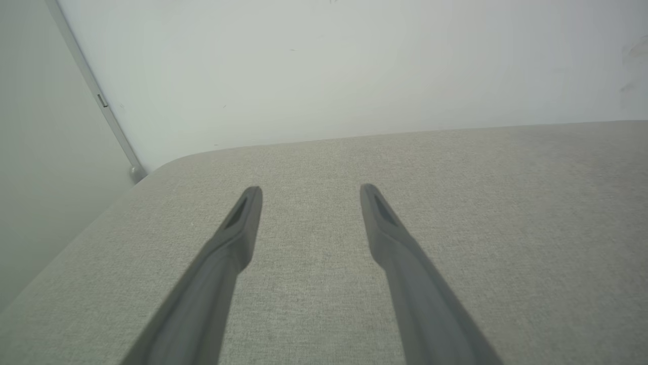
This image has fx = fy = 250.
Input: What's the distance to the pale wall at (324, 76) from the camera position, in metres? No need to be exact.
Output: About 0.63 metres.
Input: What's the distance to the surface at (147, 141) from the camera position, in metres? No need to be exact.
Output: About 0.77 metres.
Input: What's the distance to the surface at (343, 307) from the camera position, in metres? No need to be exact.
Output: About 0.20 metres.
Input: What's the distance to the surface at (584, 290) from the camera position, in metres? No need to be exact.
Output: About 0.19 metres.
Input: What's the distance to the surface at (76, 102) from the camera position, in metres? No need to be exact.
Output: About 0.61 metres.
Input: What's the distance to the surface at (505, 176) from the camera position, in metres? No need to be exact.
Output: About 0.32 metres.
